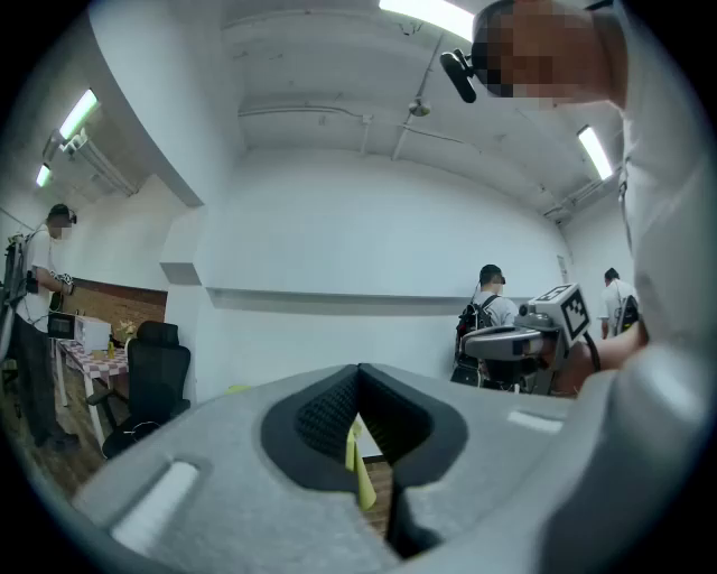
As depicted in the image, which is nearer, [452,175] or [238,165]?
[238,165]

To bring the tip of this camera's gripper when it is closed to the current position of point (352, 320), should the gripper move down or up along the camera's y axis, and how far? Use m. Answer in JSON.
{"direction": "down", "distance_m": 0.226}

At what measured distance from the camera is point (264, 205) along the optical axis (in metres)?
1.303

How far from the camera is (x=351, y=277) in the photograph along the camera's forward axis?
1259 mm

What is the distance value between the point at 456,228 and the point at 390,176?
0.871 m

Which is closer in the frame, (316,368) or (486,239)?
(316,368)

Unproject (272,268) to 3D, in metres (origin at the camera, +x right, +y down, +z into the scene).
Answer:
(-0.641, -0.126, 1.189)

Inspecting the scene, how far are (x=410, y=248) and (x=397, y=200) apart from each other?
52.3 cm

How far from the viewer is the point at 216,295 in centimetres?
121.7

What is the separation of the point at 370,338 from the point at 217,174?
1.991 m

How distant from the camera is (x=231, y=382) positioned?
1.073 metres

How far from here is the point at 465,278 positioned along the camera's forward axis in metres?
1.415

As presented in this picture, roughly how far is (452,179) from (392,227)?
1.209 metres

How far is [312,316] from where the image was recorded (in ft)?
4.255

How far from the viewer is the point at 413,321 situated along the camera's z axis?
1.396m

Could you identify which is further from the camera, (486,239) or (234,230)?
(486,239)

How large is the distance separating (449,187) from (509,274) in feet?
3.966

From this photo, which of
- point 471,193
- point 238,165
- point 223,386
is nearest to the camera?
point 223,386

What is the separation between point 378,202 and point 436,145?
1.048m

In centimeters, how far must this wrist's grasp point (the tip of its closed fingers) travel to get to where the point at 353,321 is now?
124.6

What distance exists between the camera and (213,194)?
109.4 cm

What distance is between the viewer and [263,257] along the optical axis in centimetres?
119.9

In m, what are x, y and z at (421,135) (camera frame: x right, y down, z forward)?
(0.674, -1.593, 1.378)

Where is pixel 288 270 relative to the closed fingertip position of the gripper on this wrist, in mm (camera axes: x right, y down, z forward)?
(-527, -161, 1093)

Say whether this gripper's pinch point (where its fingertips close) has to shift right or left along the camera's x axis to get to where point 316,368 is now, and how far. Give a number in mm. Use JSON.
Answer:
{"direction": "left", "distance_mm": 329}

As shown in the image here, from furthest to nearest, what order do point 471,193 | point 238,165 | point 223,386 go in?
1. point 471,193
2. point 238,165
3. point 223,386

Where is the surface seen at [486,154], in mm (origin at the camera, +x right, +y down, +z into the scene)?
(1522, -1555, 1406)
